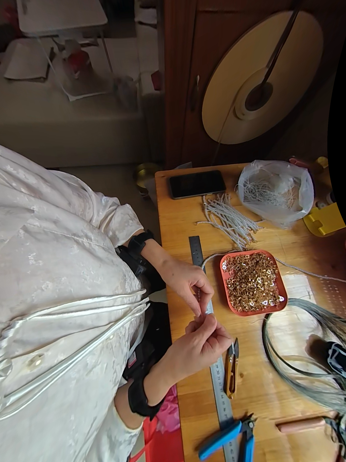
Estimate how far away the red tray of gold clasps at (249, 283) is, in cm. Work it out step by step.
Edges: (246, 251), (260, 314)
Actual size: about 15.9 cm
Apparent size = sqrt((260 - 246)^2 + (314 - 251)^2) = 65 px
Focal length: about 150 px
Distance = focal length * actual size / apparent size = 150 * 15.9 / 65 = 36.7 cm
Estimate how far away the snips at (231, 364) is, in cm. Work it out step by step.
Edges: (235, 338), (230, 399)
Actual size: about 12.9 cm
Apparent size = sqrt((235 - 230)^2 + (399 - 338)^2) = 61 px
Distance = focal length * actual size / apparent size = 150 * 12.9 / 61 = 31.7 cm
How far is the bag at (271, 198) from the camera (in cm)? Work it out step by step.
Edges: (237, 193), (314, 193)
Actual size: about 19.8 cm
Apparent size = 314 - 237 = 77 px
Distance = focal length * actual size / apparent size = 150 * 19.8 / 77 = 38.6 cm
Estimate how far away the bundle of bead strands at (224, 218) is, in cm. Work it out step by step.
Edges: (202, 196), (259, 230)
Actual size: about 18.4 cm
Apparent size = sqrt((259 - 202)^2 + (230 - 196)^2) = 66 px
Distance = focal length * actual size / apparent size = 150 * 18.4 / 66 = 41.8 cm
